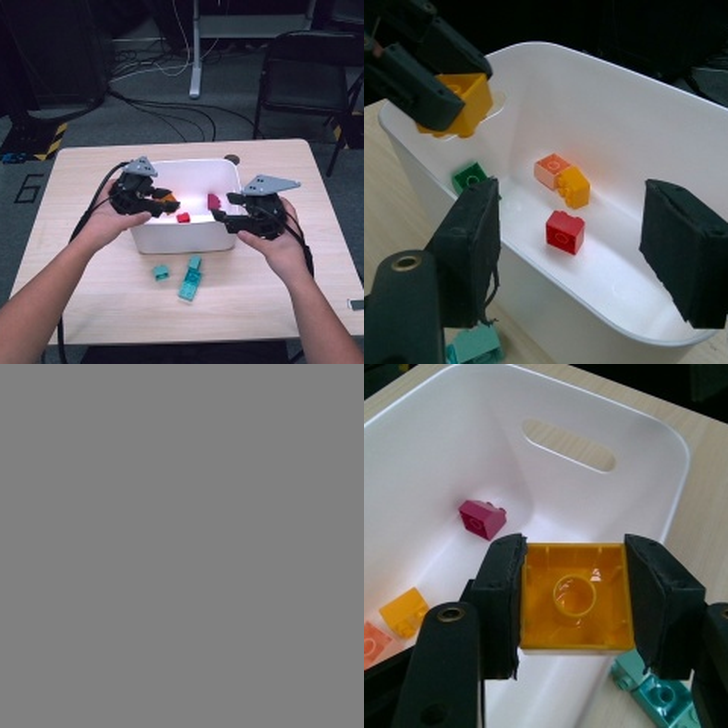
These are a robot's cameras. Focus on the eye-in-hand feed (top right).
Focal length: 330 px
What's the camera depth reading for the salmon brick at x=552, y=170? Tell me briefly.
Answer: Estimated at 36.3 centimeters.
Guess how far the small yellow brick at x=572, y=185 is from the lens. Tell me briefly.
Answer: Estimated at 33.8 centimeters.
How wide is the small yellow brick at x=572, y=185, so I know how far to open the claw? Tell me briefly.
Answer: About 3.5 centimeters.
Need depth of the red brick at x=564, y=231 from the camera. Tell me briefly.
Answer: 29.8 centimeters, roughly.
